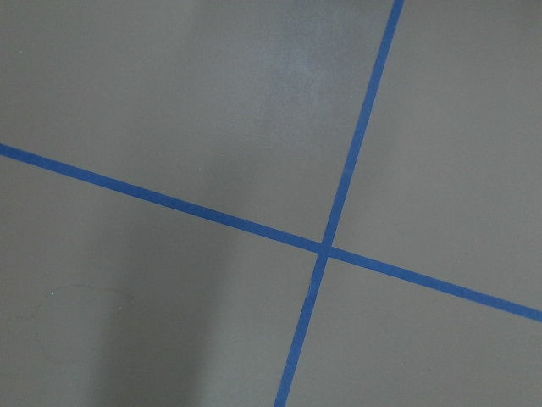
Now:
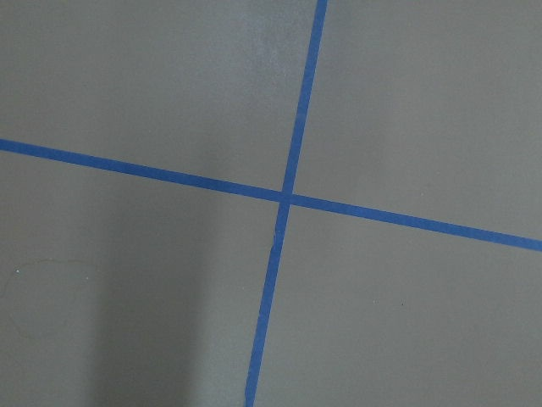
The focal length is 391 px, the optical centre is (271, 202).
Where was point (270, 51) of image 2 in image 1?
[325, 105]
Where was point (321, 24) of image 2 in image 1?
[376, 84]
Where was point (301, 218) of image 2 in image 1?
[339, 272]
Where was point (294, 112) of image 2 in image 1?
[341, 166]
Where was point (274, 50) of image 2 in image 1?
[329, 104]
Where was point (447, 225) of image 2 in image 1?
[481, 295]
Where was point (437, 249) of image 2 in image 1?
[469, 318]
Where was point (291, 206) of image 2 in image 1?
[330, 259]
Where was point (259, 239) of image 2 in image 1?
[294, 288]
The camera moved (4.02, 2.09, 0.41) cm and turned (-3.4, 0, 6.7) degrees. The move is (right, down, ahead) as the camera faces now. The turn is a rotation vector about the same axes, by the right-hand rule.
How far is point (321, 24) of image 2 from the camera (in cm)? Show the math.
In image 1: (376, 84)
Lens distortion: small
With the camera's turn undone = (376, 84) rotated by (3.4, 0, -6.7) degrees = (362, 46)
Shift in x = 362 − 321 = 41 px
Pixels from centre = 362 − 271 = 91 px
Depth = (focal length × move right − pixels from centre × move ahead) / shift = (391 × 4.02 − 91 × 0.41) / 41 = (1571.82 − 37.31) / 41 = 1534.51 / 41 = 37.4 cm
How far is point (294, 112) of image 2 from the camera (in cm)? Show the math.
In image 1: (341, 166)
Lens distortion: small
With the camera's turn undone = (341, 166) rotated by (3.4, 0, -6.7) degrees = (335, 134)
Shift in x = 335 − 294 = 41 px
Pixels from centre = 335 − 271 = 64 px
Depth = (focal length × move right − pixels from centre × move ahead) / shift = (391 × 4.02 − 64 × 0.41) / 41 = (1571.82 − 26.24) / 41 = 1545.58 / 41 = 37.7 cm
